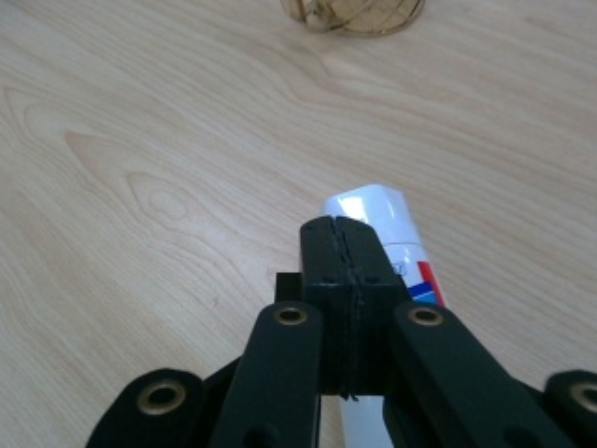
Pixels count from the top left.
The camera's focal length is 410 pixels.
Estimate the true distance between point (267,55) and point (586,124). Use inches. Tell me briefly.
The vector from point (267,55) to point (586,124) has a length of 7.2 inches.
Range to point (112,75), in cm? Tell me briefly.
The distance from the camera to point (112,75) is 26.0 centimeters.
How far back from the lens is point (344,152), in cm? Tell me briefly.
The distance between the lens and point (344,152) is 21.1 centimeters.
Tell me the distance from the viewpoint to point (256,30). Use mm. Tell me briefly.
Point (256,30) has a depth from the camera of 268 millimeters.
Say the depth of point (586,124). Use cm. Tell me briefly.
Relative to the camera, point (586,124) sits at a depth of 20.3 centimeters.
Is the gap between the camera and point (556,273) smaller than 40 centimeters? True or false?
true
